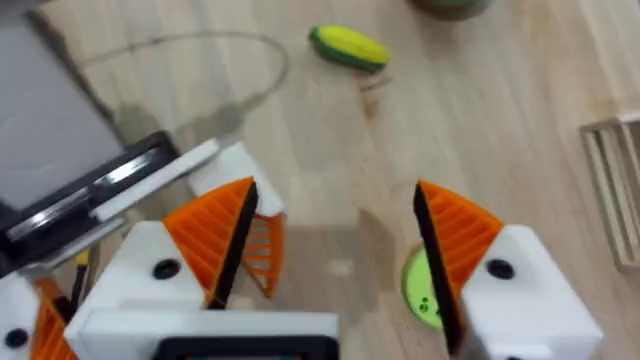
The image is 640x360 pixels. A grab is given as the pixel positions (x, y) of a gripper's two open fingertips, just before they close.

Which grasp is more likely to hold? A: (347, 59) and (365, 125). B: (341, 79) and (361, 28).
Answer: B

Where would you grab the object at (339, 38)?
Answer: [[319, 22], [371, 82]]

